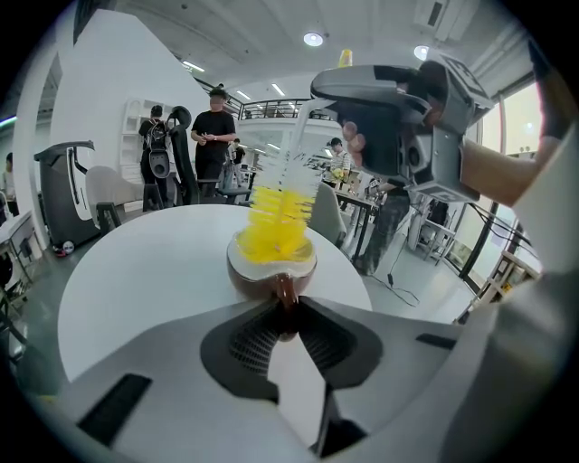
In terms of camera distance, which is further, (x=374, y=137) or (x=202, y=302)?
(x=202, y=302)

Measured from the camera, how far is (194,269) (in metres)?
0.189

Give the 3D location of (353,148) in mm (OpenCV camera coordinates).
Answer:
(67, -86, 124)

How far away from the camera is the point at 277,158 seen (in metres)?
0.116

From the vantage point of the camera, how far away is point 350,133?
4.57 inches

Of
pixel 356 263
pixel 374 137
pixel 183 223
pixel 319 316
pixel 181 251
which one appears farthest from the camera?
pixel 356 263

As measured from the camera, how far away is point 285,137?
407.4 cm

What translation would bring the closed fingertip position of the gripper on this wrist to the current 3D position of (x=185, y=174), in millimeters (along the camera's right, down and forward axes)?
(-658, -400, 582)

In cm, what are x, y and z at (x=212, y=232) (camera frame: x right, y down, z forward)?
(-17.1, 0.5, 27.9)

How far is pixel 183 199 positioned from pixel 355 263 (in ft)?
6.197

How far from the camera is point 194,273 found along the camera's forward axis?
0.595 ft

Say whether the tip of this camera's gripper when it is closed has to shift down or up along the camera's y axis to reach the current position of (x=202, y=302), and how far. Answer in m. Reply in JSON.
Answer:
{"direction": "down", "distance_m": 0.042}

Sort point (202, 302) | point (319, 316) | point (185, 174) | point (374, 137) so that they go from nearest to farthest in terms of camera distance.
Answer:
1. point (319, 316)
2. point (374, 137)
3. point (202, 302)
4. point (185, 174)

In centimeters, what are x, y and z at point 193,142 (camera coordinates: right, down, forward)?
(-211.4, -193.9, 231.4)

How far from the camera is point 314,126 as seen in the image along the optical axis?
3565 mm

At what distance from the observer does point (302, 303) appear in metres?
0.090

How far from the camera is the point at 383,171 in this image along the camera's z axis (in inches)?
4.95

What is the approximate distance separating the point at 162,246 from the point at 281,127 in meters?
5.077

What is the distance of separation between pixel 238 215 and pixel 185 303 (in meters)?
0.279

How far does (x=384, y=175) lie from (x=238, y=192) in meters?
0.914

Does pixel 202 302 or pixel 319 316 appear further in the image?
pixel 202 302

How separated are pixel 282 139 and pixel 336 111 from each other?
5018mm

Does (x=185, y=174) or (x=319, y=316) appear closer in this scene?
(x=319, y=316)

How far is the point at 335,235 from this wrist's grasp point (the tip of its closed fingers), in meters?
0.581

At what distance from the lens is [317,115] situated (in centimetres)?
365.0

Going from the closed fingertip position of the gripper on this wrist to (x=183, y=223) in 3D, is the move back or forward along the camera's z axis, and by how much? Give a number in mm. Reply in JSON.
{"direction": "forward", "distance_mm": 164}

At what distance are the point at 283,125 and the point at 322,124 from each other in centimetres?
127.9
